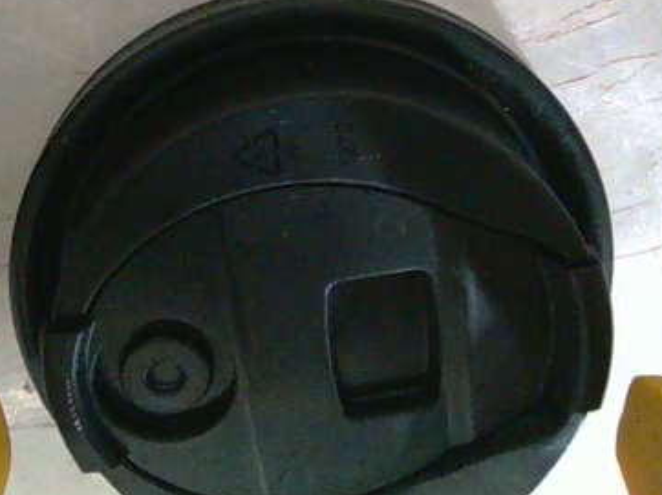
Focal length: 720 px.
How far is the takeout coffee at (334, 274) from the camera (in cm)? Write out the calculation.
Real size ≈ 8.1 cm
Endpoints: (10, 274), (609, 274)
Size in the image = 609 - 10 = 599 px
Depth = focal length · real size / size in the image = 720 · 8.1 / 599 = 9.7 cm
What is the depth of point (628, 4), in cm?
10.1
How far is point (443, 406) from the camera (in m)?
0.097
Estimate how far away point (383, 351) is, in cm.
9.5
